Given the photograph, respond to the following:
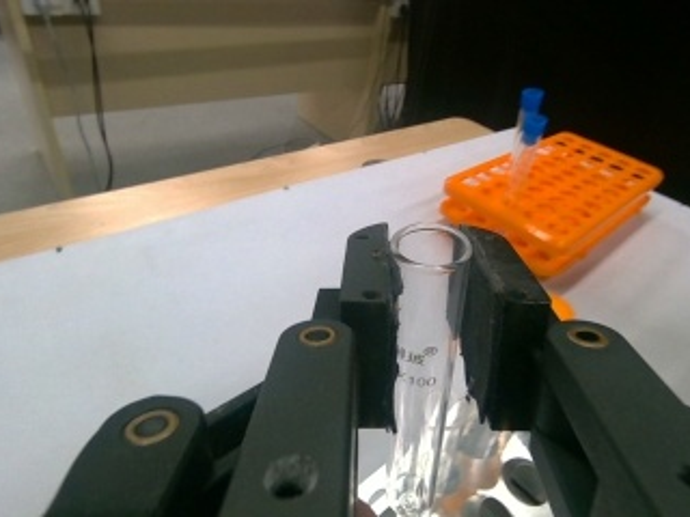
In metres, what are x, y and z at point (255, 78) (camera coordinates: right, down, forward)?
(-0.303, -0.617, 1.615)

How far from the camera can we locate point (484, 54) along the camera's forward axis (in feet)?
4.55

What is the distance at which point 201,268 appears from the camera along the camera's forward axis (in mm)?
360

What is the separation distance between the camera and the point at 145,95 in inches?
57.15

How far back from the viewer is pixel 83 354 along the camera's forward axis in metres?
0.28

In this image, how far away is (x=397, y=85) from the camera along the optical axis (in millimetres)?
1867

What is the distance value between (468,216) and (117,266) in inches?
11.31

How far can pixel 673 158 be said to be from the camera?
1032 mm

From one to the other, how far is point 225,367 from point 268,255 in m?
0.12

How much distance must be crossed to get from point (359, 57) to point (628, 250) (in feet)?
5.12

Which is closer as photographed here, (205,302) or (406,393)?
(406,393)

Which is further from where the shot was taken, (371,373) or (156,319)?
(156,319)

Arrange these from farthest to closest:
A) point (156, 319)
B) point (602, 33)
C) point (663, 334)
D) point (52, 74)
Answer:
point (52, 74) → point (602, 33) → point (663, 334) → point (156, 319)

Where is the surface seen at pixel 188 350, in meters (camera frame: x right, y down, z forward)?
(-0.096, 0.057, 0.295)

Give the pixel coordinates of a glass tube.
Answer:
[421, 356]

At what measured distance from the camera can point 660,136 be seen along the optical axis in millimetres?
1045

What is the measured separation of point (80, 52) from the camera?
129.1 centimetres

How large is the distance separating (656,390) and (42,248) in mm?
431
